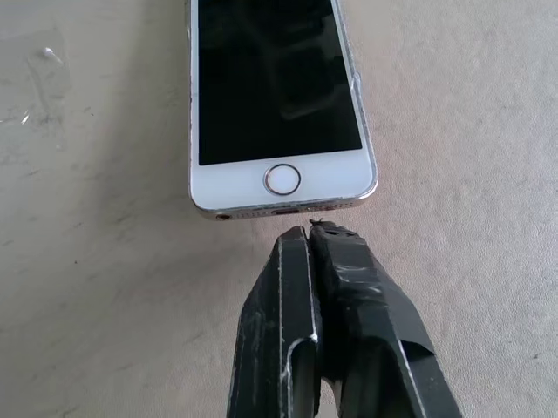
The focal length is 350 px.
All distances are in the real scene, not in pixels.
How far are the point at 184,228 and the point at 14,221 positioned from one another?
0.07 metres

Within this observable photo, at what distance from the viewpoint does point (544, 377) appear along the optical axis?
0.11 m

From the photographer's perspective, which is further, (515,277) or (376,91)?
(376,91)

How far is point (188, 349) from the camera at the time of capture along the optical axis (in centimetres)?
11.2

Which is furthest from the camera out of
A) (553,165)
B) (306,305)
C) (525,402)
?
(553,165)

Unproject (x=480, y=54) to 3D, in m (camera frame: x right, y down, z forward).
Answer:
(0.085, -0.064, 0.140)

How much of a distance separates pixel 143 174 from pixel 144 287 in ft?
0.14

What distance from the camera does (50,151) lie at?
0.441 ft

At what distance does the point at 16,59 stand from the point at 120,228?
9.3cm

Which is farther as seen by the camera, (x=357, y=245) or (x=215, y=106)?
(x=215, y=106)

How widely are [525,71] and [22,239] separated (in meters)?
0.21

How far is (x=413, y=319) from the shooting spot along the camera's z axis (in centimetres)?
6.0

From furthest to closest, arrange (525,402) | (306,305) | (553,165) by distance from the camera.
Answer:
1. (553,165)
2. (525,402)
3. (306,305)

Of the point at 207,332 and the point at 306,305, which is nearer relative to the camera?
the point at 306,305

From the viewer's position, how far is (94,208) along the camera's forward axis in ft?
0.42

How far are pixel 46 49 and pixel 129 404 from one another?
147 millimetres

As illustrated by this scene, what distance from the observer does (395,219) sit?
122mm

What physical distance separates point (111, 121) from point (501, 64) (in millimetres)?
160

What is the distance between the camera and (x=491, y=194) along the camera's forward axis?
0.12 m

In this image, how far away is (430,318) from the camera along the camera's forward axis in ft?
0.37

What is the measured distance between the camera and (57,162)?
133 millimetres

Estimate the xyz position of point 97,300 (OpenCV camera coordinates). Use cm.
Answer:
(-6.1, 3.2, 11.8)

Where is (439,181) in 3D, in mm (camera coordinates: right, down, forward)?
(61, -10, 126)
